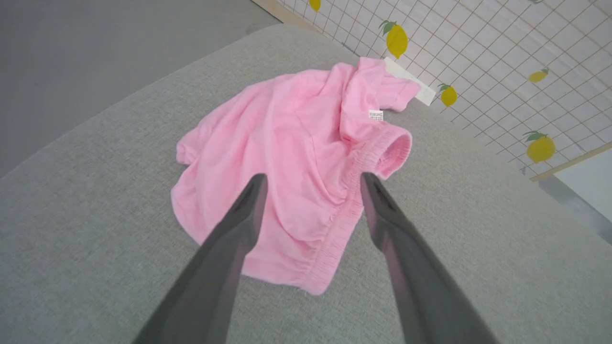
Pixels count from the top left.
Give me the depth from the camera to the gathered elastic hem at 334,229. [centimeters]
~18.2 centimetres.
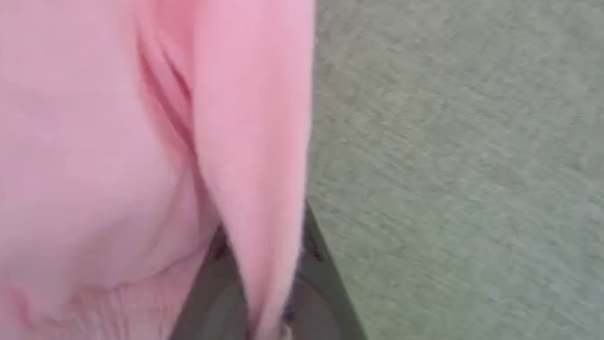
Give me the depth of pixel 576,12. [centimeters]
~11.5 centimetres.
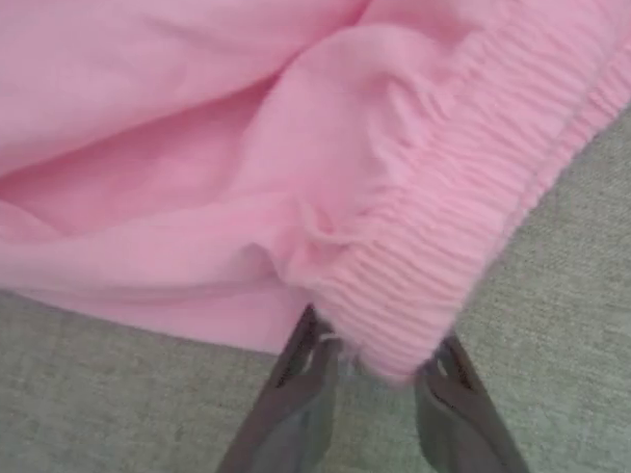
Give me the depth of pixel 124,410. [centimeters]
~10.2 centimetres.
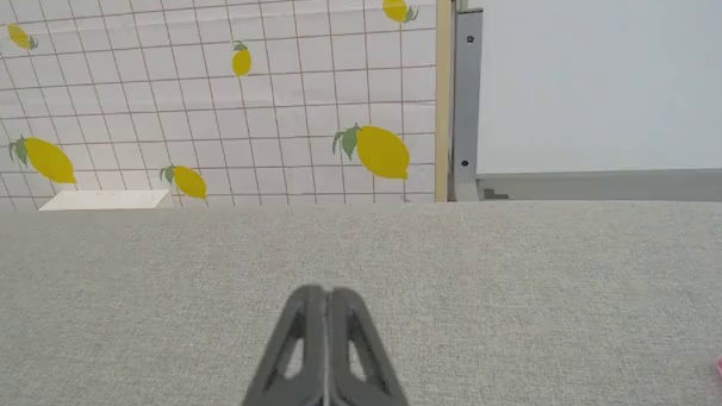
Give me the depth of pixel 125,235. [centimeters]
~38.0 centimetres.
